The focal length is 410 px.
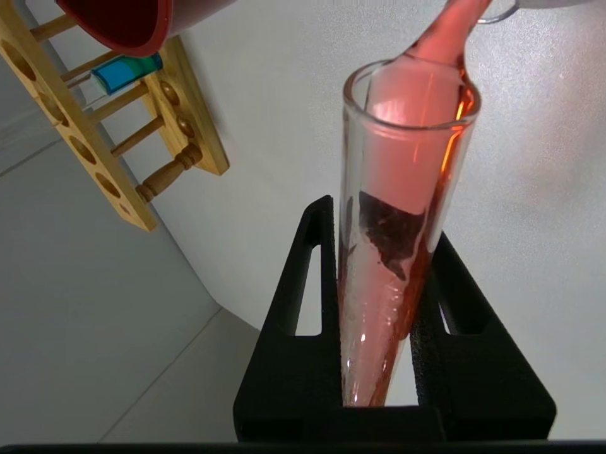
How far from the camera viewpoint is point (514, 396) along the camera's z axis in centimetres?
6.5

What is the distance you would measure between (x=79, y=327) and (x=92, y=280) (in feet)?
0.22

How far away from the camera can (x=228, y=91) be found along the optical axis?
0.28 metres

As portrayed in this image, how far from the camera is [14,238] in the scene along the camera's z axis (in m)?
0.46

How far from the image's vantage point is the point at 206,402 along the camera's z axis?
2.796ft

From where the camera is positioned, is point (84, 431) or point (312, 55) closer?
point (312, 55)

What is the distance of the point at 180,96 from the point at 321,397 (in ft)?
0.90

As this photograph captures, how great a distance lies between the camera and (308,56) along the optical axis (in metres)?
0.21

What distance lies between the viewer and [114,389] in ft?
2.10

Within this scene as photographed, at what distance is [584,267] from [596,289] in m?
0.01

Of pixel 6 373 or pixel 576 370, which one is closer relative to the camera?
pixel 576 370

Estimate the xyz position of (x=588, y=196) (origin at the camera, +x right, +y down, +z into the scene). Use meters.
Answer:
(0.123, -0.013, 0.166)

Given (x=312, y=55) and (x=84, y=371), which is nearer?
(x=312, y=55)

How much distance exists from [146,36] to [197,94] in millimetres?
171

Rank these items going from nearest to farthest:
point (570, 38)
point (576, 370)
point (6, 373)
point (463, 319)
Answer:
point (463, 319), point (570, 38), point (576, 370), point (6, 373)

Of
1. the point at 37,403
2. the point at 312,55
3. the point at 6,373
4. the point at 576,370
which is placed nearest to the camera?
the point at 312,55

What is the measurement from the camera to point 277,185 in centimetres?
32.6

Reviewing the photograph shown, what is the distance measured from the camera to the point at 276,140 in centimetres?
28.5

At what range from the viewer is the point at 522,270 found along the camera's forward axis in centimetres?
22.1

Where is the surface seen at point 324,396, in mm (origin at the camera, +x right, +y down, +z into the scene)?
(4, 29, 69)

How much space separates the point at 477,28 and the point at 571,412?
280 millimetres

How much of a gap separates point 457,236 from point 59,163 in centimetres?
43.8

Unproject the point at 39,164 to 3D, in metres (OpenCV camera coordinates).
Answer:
(-0.281, -0.067, 0.454)
